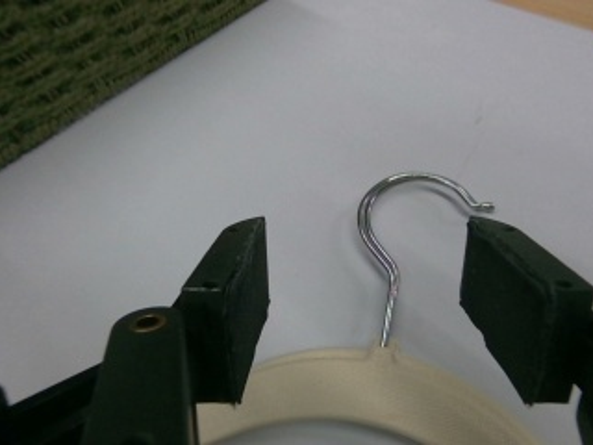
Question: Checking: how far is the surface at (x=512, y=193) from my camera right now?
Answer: 16.3 centimetres

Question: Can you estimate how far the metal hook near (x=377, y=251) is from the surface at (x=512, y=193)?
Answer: 6.4 centimetres

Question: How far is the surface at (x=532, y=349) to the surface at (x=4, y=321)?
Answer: 19.0 centimetres

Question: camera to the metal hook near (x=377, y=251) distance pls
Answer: 15.8 centimetres

